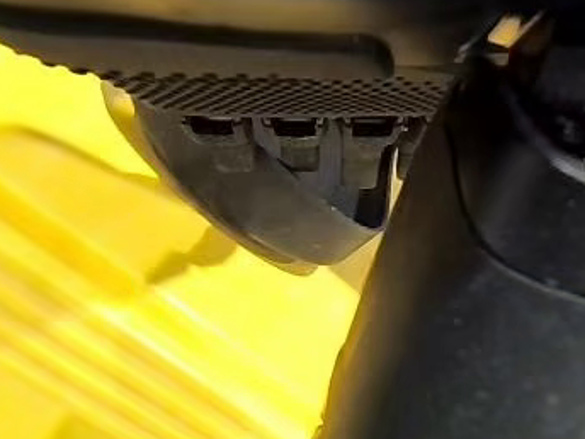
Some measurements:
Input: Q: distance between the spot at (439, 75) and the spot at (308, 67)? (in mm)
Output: 18 mm
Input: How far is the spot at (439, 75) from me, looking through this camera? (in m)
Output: 0.070 m
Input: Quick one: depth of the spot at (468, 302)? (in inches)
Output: 2.8 in
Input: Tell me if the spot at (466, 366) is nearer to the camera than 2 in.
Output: No
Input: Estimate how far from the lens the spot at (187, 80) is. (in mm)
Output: 79 mm
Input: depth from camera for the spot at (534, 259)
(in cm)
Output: 6.4 cm
